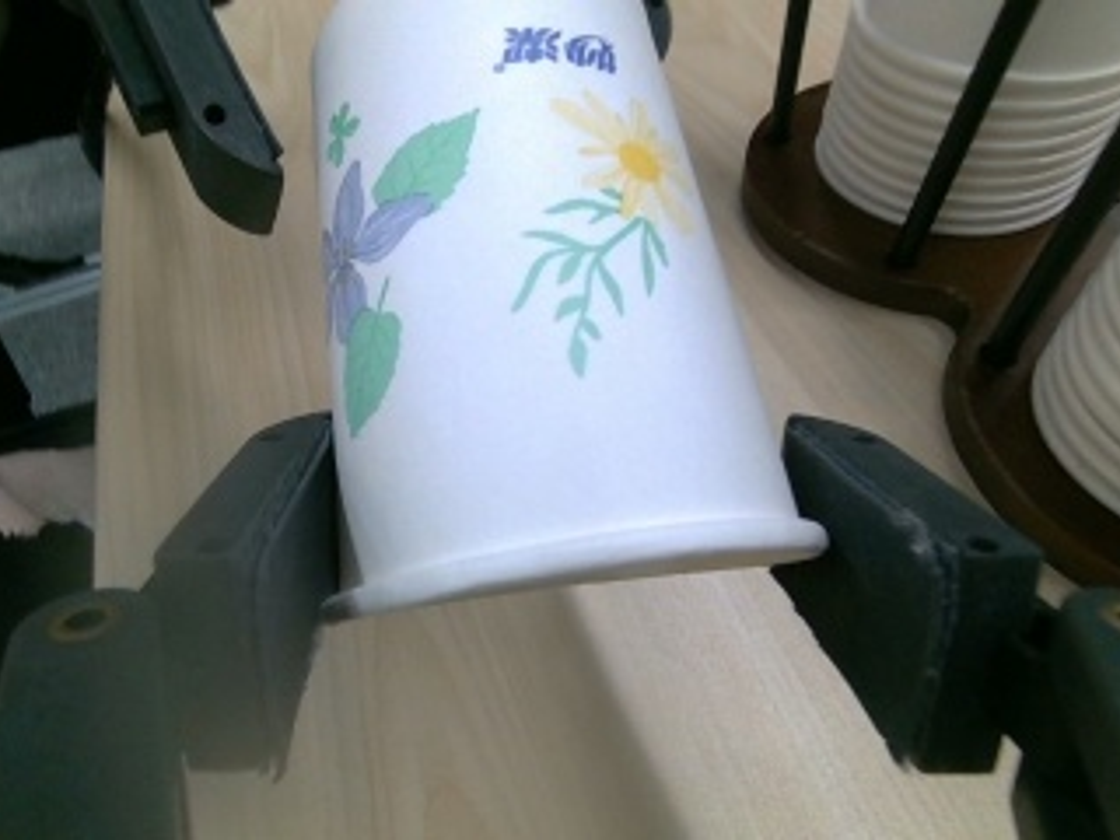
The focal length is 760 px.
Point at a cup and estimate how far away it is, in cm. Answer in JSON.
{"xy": [558, 453], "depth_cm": 6.0}
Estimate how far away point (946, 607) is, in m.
0.062
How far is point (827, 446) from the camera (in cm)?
7.9
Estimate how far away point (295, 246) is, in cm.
25.7
